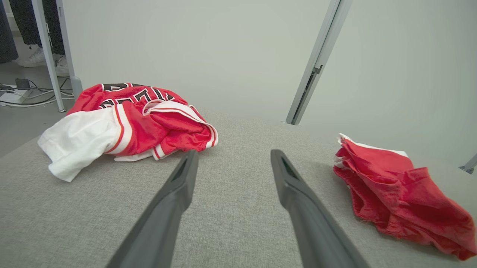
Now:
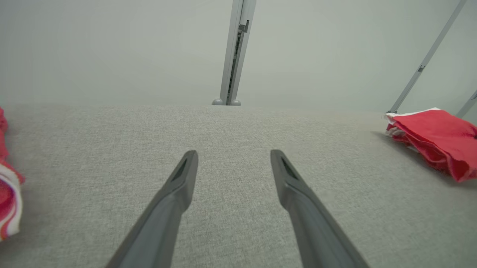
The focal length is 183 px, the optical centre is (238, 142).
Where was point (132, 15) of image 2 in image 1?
[239, 55]
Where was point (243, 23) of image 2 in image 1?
[317, 66]
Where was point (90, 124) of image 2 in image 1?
[220, 117]
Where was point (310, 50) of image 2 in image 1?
[375, 93]
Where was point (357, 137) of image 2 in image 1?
hidden
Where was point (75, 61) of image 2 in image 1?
[197, 78]
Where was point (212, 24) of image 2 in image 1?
[293, 65]
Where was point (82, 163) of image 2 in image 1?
[222, 133]
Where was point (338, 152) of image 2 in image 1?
hidden
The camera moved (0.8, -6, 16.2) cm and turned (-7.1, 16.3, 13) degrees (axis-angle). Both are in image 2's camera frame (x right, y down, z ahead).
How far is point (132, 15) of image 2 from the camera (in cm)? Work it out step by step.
Match in image 1: (239, 55)
Lens distortion: too large to triangulate
Depth by eye ≈ 46.2 cm
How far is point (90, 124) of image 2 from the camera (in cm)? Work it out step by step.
Match in image 1: (220, 117)
Lens distortion: too large to triangulate
Depth by eye ≈ 21.8 cm
